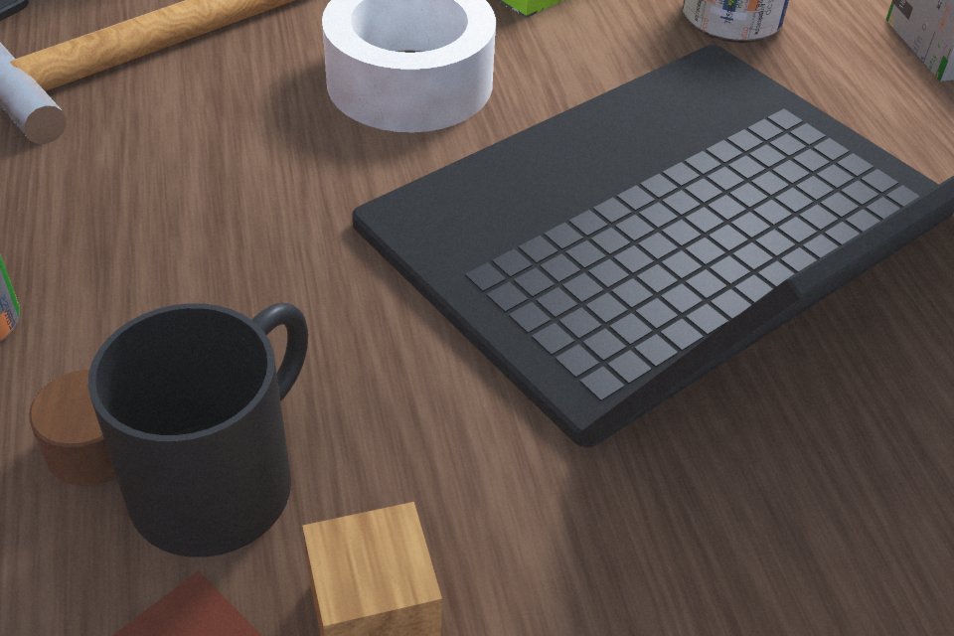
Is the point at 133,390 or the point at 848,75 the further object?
the point at 848,75

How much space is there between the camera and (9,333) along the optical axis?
1.954 feet

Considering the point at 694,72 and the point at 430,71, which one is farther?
the point at 694,72

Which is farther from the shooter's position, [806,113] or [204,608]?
[806,113]

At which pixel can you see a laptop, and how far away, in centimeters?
(649, 235), 65.5 centimeters

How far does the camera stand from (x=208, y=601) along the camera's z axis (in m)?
0.494

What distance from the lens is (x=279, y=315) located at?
20.37 inches

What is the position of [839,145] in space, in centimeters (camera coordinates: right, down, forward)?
(22.8, -10.9, 71.8)

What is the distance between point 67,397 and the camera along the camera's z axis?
532mm

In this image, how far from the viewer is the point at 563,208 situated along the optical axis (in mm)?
669

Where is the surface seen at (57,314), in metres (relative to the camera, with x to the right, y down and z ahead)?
(-0.225, -0.002, 0.612)

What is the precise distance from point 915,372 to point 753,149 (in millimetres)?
183

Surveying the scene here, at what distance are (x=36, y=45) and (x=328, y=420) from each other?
39.6cm

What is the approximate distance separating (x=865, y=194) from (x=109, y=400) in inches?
17.74

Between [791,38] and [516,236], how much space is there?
0.312 m

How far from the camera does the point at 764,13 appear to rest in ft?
2.624

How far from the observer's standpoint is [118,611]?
0.493m

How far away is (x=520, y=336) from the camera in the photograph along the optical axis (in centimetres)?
59.7
